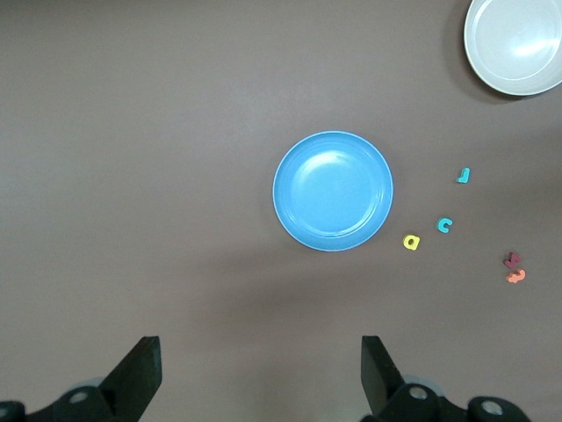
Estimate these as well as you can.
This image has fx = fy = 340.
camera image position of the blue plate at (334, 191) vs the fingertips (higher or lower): Higher.
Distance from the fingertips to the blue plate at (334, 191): 43 cm.
